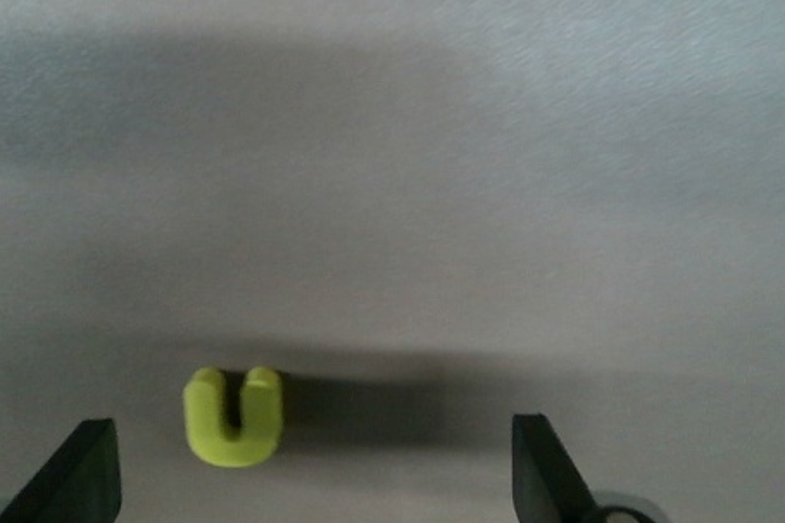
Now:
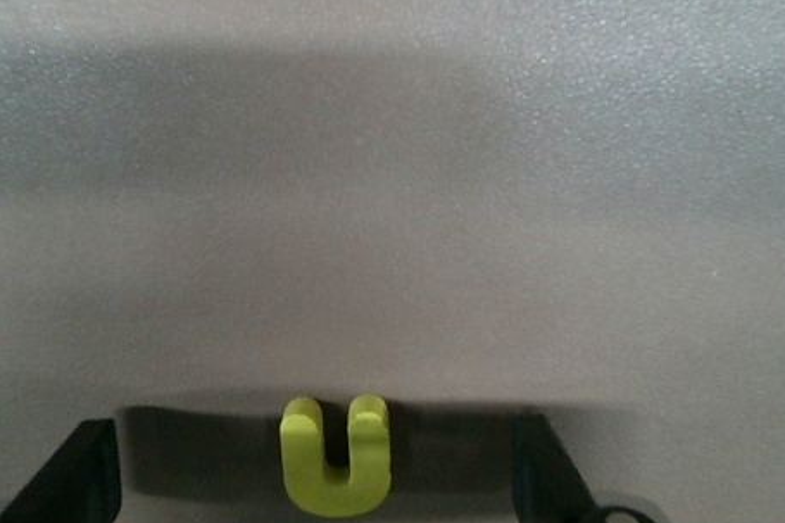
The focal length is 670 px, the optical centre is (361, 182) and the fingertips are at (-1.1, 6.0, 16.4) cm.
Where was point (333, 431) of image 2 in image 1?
[234, 396]
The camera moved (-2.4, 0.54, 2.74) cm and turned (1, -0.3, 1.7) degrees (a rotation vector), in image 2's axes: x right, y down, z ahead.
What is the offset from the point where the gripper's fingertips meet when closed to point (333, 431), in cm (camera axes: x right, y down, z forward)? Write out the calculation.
Same point in image 1: (234, 396)
Lens distortion: small
With the camera's turn undone = (234, 396) rotated by (-1, 0.3, -1.7) degrees = (244, 412)
Parallax in x = 244 − 333 = -89 px
Pixels from centre = 244 − 361 = -117 px
Depth = (focal length × move right − pixels from centre × move ahead) ÷ parallax = (670 × (-2.4) − (-117) × 2.74) ÷ (-89) = (-1608 − (-320.58)) ÷ (-89) = -1287.42 ÷ (-89) = 14.5 cm
Right of the camera = (x − centre x) × depth ÷ focal length = (333 − 361) × 14.5 ÷ 670 = -0.6 cm
Down from the camera = (y − centre y) × depth ÷ focal length = (431 − 182) × 14.5 ÷ 670 = 5.4 cm
From the fingertips = (right, down, depth) − fingertips = (-0.6, 5.4, 14.5) − (-1.1, 6.0, 16.4) = (0.5, -0.6, -1.9) cm
Is that point where the fingertips would close? yes
